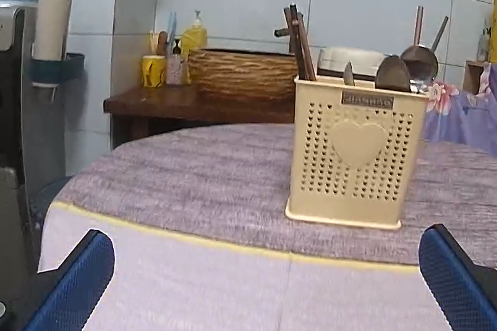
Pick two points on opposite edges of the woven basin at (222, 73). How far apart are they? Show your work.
True size: about 13.5 cm
Edges: (240, 100), (243, 51)
Size in the image = sqrt((243 - 240)^2 + (100 - 51)^2) = 49 px
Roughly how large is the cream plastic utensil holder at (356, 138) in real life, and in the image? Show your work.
True size: about 13.1 cm
Edges: (293, 147), (415, 160)
Size in the image = sqrt((415 - 293)^2 + (160 - 147)^2) = 123 px
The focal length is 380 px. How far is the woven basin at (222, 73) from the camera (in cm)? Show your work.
Depth = focal length * true size / size in the image = 380 * 13.5 / 49 = 104.7 cm
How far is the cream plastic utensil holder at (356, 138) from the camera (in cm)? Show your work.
Depth = focal length * true size / size in the image = 380 * 13.1 / 123 = 40.5 cm
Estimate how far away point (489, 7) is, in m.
1.382
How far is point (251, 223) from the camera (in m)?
0.397
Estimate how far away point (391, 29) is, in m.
1.412
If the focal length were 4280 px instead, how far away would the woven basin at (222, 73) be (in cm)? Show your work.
Depth = focal length * true size / size in the image = 4280 * 13.5 / 49 = 1179.2 cm
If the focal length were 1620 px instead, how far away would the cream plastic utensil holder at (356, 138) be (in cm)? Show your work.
Depth = focal length * true size / size in the image = 1620 * 13.1 / 123 = 172.5 cm
